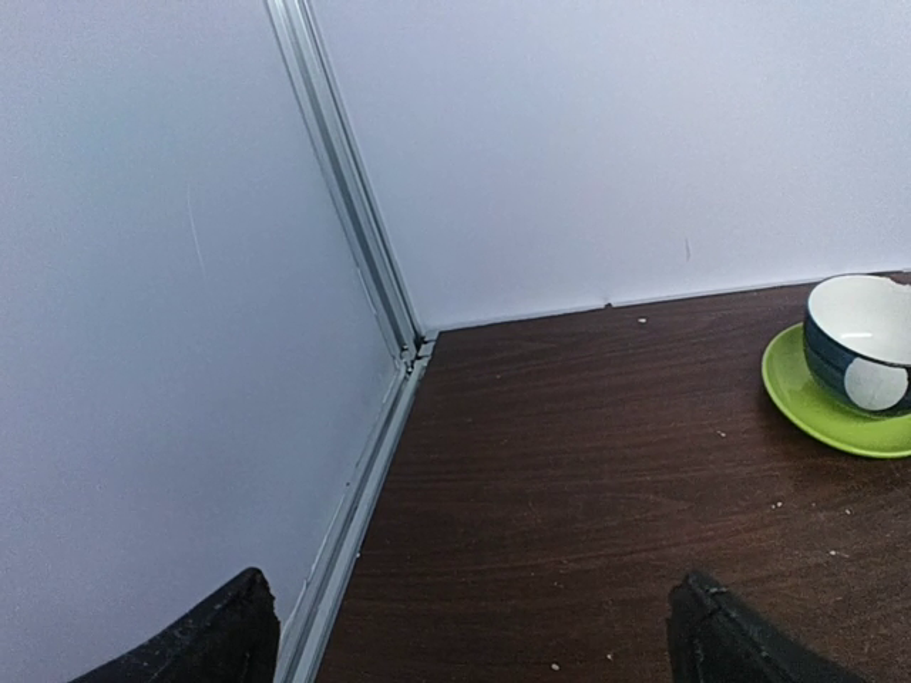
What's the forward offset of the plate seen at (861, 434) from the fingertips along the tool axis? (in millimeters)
130
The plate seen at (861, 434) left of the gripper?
nope
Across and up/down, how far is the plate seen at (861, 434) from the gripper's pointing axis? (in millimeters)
right 249, down 54
